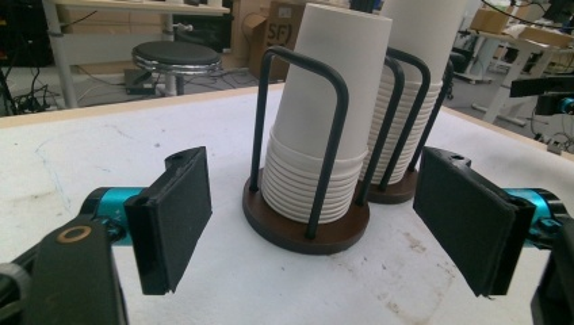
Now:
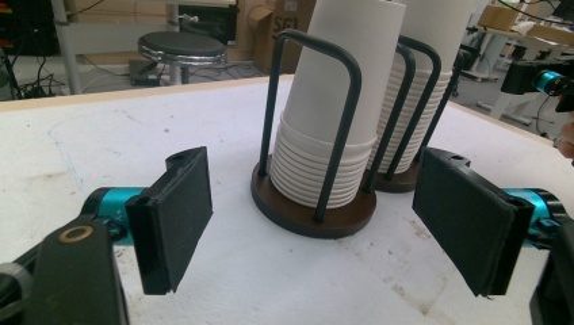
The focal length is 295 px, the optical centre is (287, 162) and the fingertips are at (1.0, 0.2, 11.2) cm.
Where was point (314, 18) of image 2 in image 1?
[300, 34]
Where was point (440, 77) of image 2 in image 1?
[430, 88]
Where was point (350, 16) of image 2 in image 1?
[336, 32]
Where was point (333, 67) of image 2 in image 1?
[320, 83]
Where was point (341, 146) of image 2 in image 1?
[331, 161]
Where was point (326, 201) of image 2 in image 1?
[318, 215]
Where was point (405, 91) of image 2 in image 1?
[395, 103]
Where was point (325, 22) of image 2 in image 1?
[311, 39]
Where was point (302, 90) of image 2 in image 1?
[291, 105]
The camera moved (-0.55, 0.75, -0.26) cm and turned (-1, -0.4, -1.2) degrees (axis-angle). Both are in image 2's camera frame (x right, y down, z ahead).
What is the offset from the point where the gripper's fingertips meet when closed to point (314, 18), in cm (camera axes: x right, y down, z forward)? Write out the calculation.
In image 1: (300, 34)
Lens distortion: small
Corrected for the turn = (300, 34) rotated by (1, 0.4, 1.2) degrees = (305, 28)
Disparity in y = 28 - 18 = 10 px
Pixels from centre = 28 - 162 = -134 px
Depth = (focal length * move down - pixels from centre * move ahead) / disparity = (295 * 0.75 - (-134) * (-0.26)) / 10 = (221.25 - 34.84) / 10 = 186.41 / 10 = 18.6 cm
Right of the camera ~ 1.8 cm
Down from the camera ~ -9.2 cm
Offset = (right, down, depth) - fingertips = (1.8, -9.2, 18.6) - (1.0, 0.2, 11.2) = (0.8, -9.4, 7.4) cm
Would closing now pinch that exact spot? no
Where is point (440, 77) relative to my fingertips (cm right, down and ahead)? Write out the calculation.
In image 1: (430, 88)
Lens distortion: small
Corrected for the turn = (430, 88) rotated by (1, 0.4, 1.2) degrees = (435, 85)
Disparity in y = 85 - 77 = 8 px, too small to triangulate
Depth by eye ~ 23.7 cm
Right of the camera = (x - centre x) * depth / focal length = (440 - 287) * 23.7 / 295 = 12.3 cm
Down from the camera = (y - centre y) * depth / focal length = (77 - 162) * 23.7 / 295 = -6.8 cm
Offset = (right, down, depth) - fingertips = (12.3, -6.8, 23.7) - (1.0, 0.2, 11.2) = (11.3, -7.0, 12.5) cm
Would closing now pinch that exact spot? no
